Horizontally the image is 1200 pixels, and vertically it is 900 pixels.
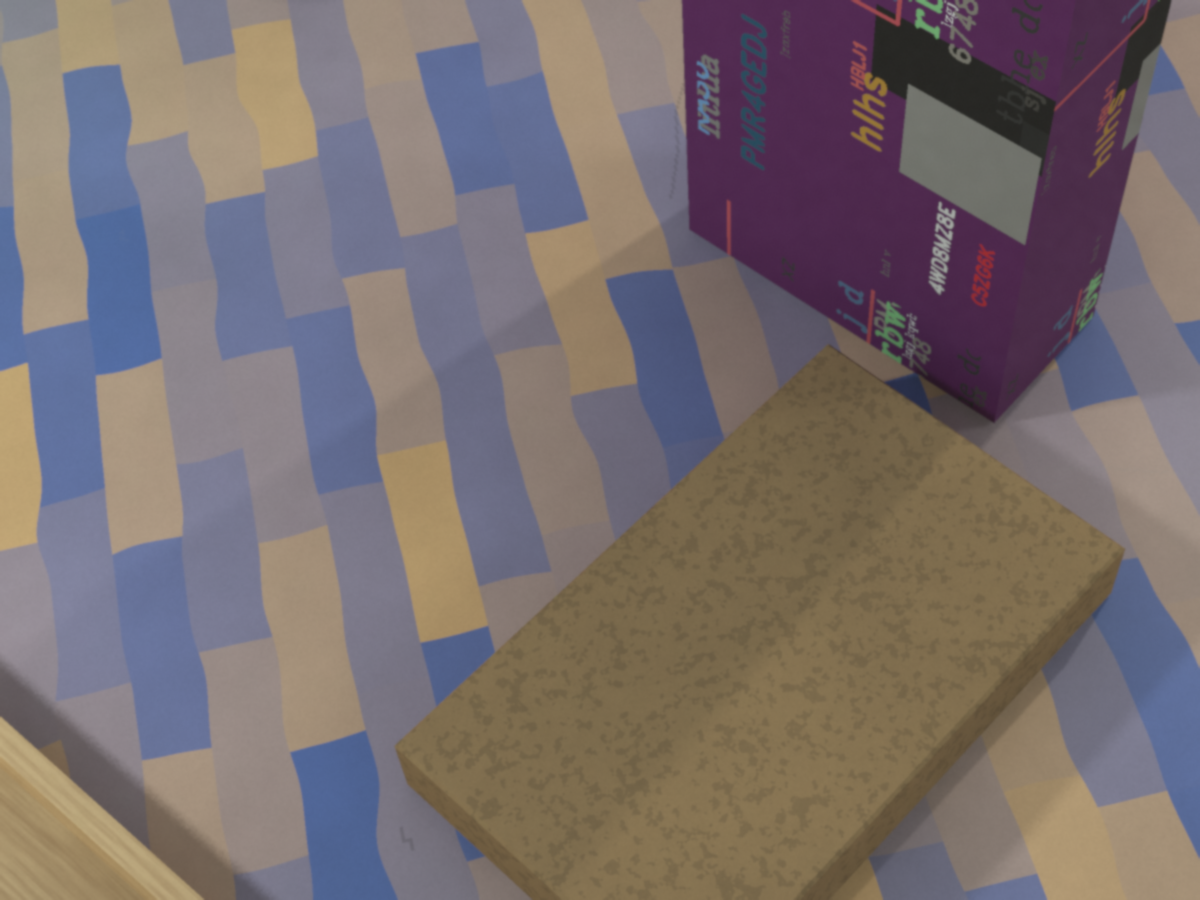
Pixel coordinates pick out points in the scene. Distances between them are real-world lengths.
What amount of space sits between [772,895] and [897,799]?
0.033 meters

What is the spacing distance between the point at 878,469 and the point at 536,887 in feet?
0.386

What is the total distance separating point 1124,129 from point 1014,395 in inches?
2.88

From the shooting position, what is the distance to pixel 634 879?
0.376 metres

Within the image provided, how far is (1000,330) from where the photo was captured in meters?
0.427

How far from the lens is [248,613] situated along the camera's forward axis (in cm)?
43.8

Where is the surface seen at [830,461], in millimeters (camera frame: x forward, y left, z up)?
(427, -51, -3)

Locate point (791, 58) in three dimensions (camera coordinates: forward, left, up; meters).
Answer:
(0.414, -0.041, 0.084)

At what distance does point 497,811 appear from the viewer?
386mm

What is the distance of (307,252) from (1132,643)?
0.225m

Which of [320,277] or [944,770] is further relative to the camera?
[320,277]

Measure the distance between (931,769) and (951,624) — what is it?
0.031m

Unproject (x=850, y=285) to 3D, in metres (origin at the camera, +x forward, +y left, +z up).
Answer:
(0.457, -0.059, 0.039)

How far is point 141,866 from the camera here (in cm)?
38.4

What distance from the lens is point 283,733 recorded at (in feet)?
1.382

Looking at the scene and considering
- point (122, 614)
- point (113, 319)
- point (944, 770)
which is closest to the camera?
point (944, 770)

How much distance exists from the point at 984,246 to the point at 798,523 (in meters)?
0.071

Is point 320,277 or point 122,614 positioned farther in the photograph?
point 320,277

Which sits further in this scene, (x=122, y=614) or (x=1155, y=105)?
(x=1155, y=105)

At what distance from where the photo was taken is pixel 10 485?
1.515 ft

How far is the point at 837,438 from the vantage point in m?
0.430

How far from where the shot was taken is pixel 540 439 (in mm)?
460

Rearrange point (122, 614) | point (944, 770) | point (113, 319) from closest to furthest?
1. point (944, 770)
2. point (122, 614)
3. point (113, 319)
